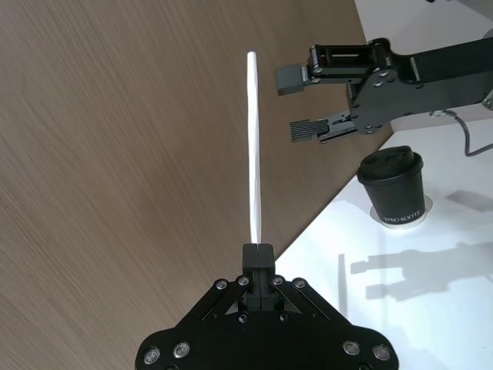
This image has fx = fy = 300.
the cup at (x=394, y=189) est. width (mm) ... 77
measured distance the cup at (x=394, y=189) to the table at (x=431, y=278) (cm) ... 12.1
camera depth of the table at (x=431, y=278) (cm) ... 35.1
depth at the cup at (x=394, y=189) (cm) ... 41.1
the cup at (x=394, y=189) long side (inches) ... 4.5
